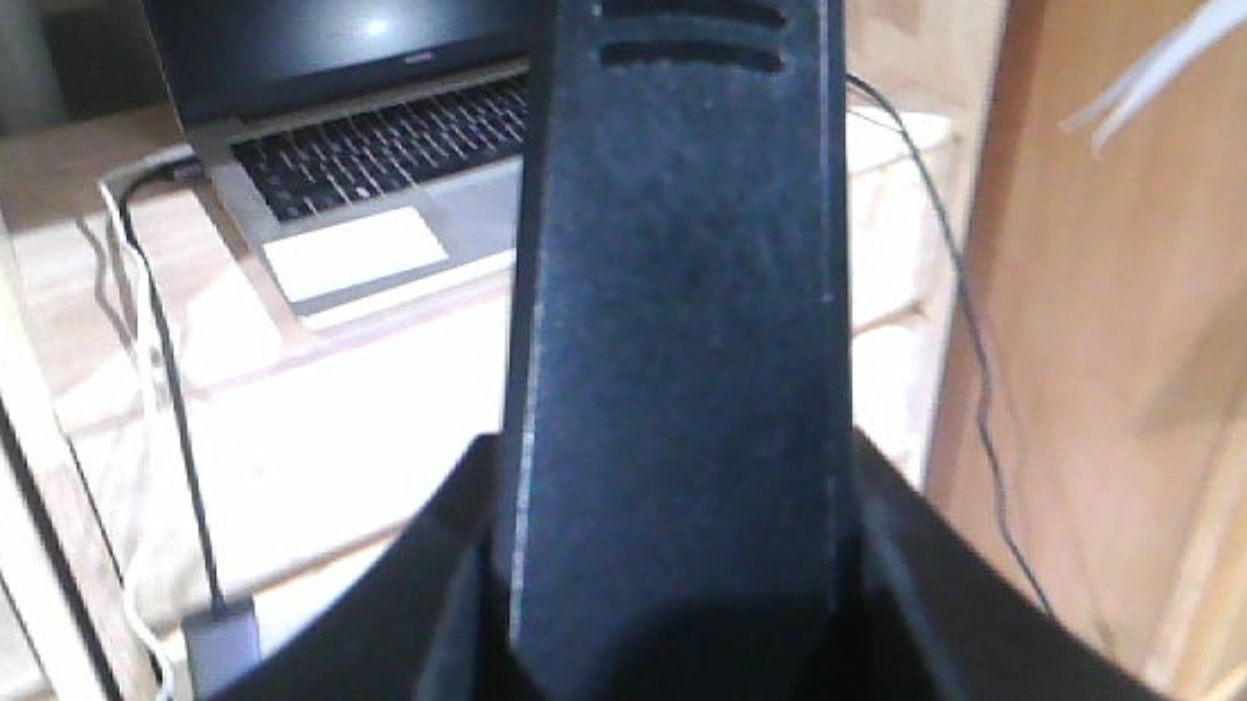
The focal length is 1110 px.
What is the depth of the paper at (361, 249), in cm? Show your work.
True size ≈ 8.3 cm
Edges: (275, 274), (429, 231)
Size in the image = √((429 − 275)² + (274 − 231)²) = 160 px
Distance = focal length × true size ÷ size in the image = 1110 × 8.3 ÷ 160 = 57.6 cm
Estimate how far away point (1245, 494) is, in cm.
87.7
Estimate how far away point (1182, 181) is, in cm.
79.0
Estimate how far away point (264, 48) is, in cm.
73.4
